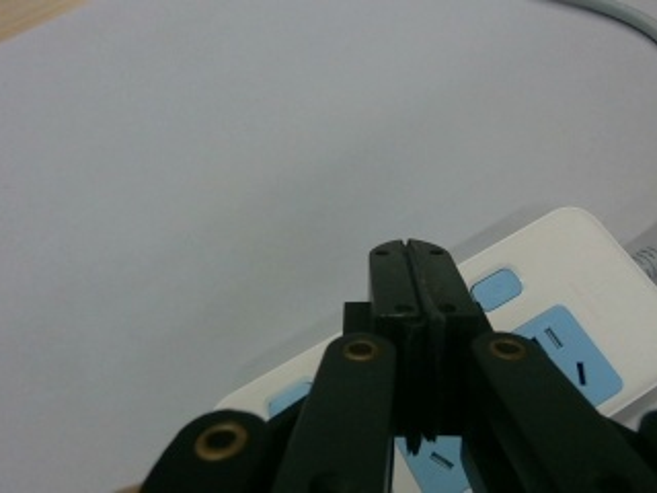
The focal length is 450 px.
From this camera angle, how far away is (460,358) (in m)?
0.077

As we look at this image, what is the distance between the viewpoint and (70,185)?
25.8cm

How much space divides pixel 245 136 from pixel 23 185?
12.7cm

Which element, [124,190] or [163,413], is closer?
[163,413]

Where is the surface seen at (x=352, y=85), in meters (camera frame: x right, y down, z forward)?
(0.014, -0.092, 0.254)

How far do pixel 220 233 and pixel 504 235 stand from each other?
0.455ft

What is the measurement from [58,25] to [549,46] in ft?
1.040

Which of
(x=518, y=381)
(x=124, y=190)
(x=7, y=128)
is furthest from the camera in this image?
(x=7, y=128)

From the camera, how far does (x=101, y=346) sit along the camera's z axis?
8.51 inches

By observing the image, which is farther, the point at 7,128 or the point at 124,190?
the point at 7,128

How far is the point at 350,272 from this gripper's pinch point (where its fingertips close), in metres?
0.098

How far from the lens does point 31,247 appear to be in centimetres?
24.5

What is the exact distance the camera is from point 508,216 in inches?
8.09

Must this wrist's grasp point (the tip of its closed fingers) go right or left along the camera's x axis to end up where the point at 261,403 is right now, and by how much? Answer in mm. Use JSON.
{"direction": "left", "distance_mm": 44}

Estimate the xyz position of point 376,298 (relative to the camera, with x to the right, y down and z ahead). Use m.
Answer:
(0.010, 0.010, 0.087)

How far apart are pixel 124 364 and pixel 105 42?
214 mm

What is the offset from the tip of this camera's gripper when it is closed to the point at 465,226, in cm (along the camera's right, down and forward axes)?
(4.5, -1.7, 9.5)

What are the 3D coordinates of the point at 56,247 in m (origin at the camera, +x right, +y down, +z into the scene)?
(-0.140, 0.001, 0.243)

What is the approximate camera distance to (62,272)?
0.236 metres

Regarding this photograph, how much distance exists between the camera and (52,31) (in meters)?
0.315

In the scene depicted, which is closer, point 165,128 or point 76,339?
point 76,339

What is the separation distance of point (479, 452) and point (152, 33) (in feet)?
1.040

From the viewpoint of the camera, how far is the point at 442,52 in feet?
0.827

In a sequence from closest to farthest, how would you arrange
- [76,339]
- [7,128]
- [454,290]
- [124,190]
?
[454,290] → [76,339] → [124,190] → [7,128]

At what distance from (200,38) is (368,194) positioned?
0.161 meters

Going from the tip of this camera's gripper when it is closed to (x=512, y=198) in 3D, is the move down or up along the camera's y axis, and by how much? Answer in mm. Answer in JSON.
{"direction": "up", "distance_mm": 31}

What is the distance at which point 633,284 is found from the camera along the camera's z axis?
6.10 inches
